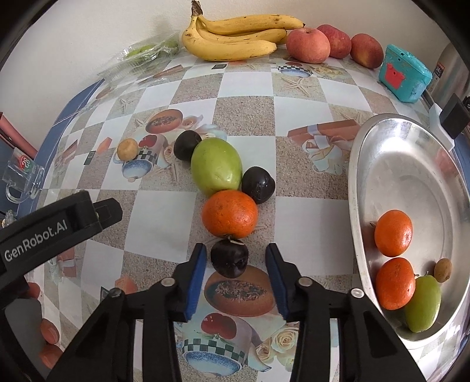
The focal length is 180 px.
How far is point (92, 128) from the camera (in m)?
0.229
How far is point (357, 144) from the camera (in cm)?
11.4
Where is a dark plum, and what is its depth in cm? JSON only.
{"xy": [258, 184], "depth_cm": 12.6}
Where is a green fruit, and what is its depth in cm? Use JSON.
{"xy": [216, 163], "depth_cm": 12.2}
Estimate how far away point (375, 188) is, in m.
0.131
